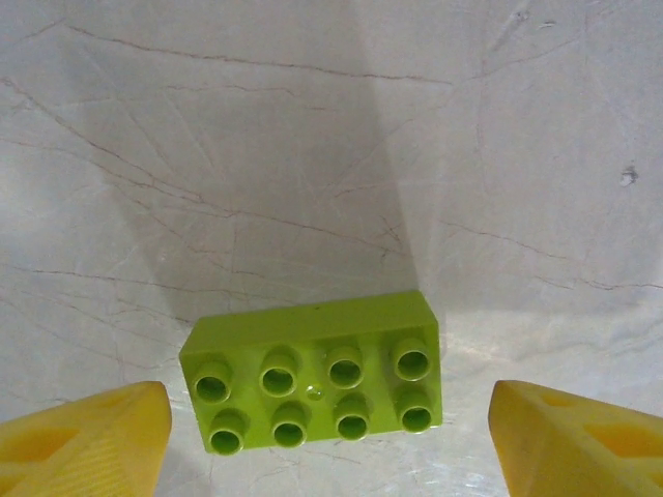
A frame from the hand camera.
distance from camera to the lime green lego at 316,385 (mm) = 101
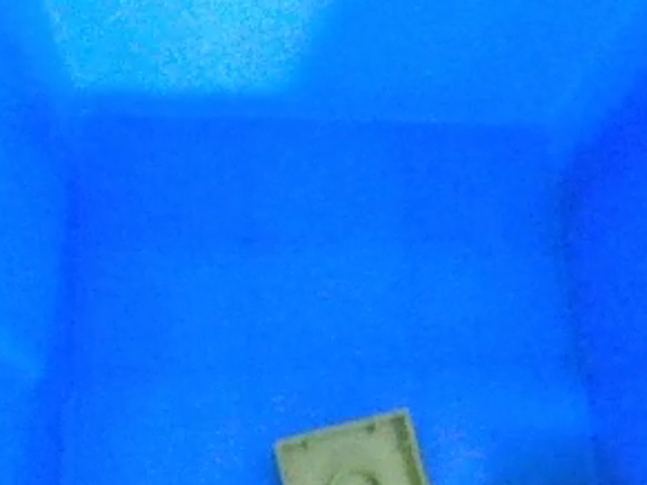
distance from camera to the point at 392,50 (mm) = 207
